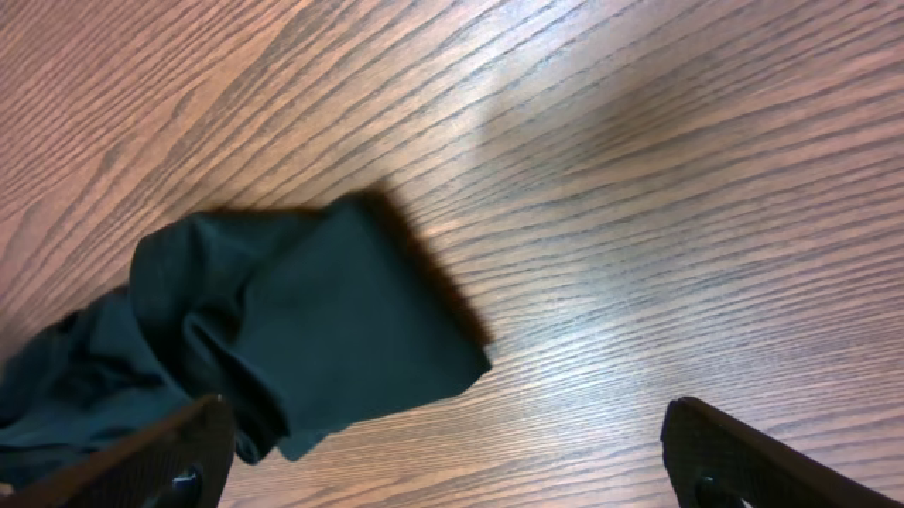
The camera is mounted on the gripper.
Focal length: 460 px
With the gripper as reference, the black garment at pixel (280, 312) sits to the left.
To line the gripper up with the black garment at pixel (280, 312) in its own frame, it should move 3.8 inches to the left and 2.7 inches down.
